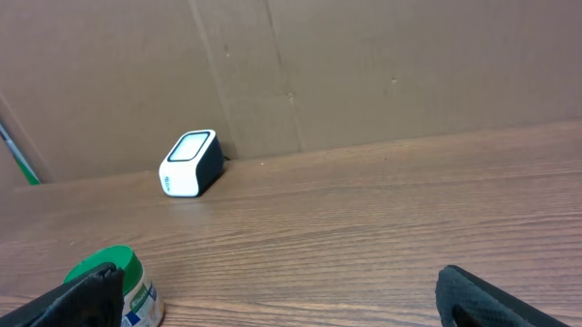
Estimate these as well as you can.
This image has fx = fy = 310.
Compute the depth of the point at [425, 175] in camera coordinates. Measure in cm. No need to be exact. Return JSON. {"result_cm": 47}
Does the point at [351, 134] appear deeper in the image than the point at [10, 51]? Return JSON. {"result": false}
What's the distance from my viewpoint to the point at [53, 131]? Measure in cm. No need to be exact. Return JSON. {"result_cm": 84}
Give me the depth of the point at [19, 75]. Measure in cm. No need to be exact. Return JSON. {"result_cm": 77}
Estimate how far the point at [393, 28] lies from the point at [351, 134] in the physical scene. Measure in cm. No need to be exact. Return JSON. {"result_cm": 20}
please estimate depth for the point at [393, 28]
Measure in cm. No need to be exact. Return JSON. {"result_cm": 52}
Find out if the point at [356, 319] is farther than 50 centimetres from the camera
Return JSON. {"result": false}
